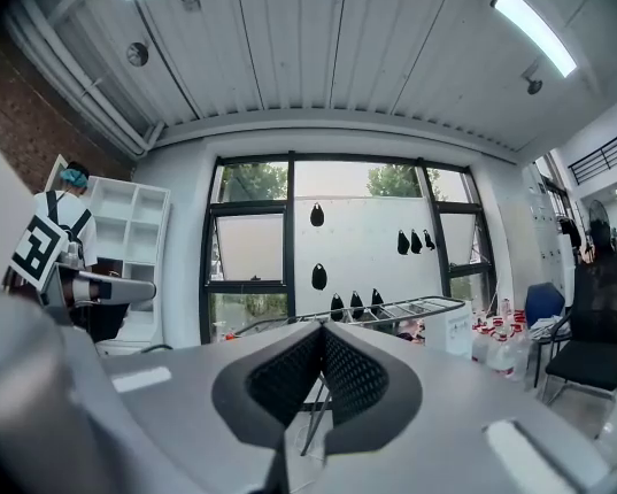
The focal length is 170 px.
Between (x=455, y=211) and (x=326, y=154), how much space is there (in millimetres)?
1788

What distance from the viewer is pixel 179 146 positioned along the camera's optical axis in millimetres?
1658

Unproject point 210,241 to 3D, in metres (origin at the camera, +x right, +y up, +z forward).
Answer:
(-1.041, 0.047, 1.752)

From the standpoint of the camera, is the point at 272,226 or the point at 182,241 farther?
the point at 272,226

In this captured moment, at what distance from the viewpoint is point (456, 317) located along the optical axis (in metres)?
0.991

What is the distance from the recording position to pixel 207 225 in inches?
68.03

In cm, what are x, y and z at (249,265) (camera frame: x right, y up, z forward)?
(-60.9, -19.8, 178.0)

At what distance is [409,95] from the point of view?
48.85 inches

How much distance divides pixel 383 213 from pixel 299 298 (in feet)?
4.179

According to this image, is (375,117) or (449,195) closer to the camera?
(375,117)

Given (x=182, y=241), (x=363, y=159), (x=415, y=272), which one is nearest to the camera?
(x=182, y=241)

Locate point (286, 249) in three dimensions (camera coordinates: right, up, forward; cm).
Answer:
(-20.9, -2.8, 166.0)

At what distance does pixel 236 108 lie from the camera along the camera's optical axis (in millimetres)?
1513

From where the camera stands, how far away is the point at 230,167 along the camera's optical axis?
1959mm

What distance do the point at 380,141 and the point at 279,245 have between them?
159.5 cm

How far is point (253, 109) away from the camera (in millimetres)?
1552

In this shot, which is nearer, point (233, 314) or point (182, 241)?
point (182, 241)

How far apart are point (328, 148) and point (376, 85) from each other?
85.0 centimetres

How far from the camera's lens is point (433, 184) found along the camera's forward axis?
1.869 meters

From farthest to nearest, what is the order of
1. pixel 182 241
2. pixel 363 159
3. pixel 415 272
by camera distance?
pixel 363 159 > pixel 415 272 > pixel 182 241

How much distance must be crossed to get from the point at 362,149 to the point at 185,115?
211.3 centimetres

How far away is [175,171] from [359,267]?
2.235 metres

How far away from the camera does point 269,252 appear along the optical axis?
1794 mm
